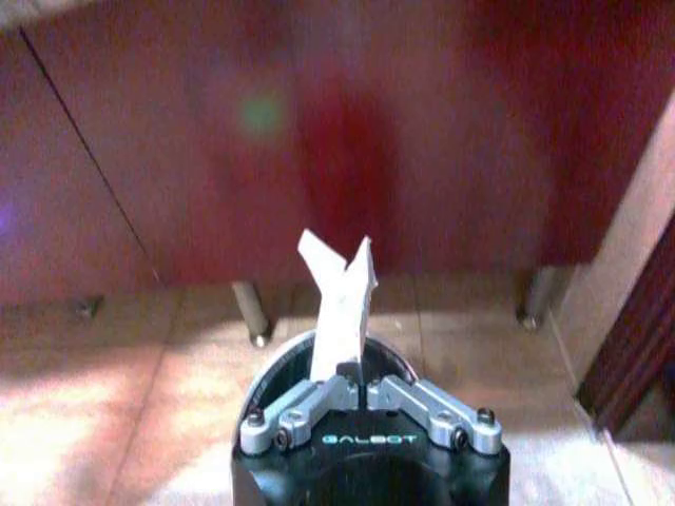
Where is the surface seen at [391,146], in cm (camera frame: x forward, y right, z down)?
(45.0, 6.7, -11.1)

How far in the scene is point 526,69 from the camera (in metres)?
0.39

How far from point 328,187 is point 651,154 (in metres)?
0.42

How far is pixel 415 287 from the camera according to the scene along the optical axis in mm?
842

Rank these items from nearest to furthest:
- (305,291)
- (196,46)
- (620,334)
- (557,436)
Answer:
1. (196,46)
2. (620,334)
3. (557,436)
4. (305,291)

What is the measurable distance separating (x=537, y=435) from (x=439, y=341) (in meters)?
0.22

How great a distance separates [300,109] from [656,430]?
68.4 cm

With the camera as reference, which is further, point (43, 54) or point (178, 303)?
point (178, 303)

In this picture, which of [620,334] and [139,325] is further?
[139,325]

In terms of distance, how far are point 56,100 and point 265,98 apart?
0.898 ft

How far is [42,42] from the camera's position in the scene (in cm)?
40.1

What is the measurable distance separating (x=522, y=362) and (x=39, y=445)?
3.406ft

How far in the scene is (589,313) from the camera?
1.924ft

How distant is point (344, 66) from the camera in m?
0.40

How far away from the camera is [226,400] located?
0.75 meters

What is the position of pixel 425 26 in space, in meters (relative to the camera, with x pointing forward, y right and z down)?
(0.367, 0.091, -0.186)

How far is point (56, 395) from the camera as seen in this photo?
80.5 cm

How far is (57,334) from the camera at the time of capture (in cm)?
90.5

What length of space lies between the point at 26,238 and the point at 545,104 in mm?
803

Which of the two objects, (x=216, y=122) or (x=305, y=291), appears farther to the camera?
(x=305, y=291)

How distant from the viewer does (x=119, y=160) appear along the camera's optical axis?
0.48 m

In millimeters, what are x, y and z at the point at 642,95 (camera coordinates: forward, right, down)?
(401, 353, -143)

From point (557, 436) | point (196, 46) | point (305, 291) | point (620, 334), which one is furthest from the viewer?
point (305, 291)
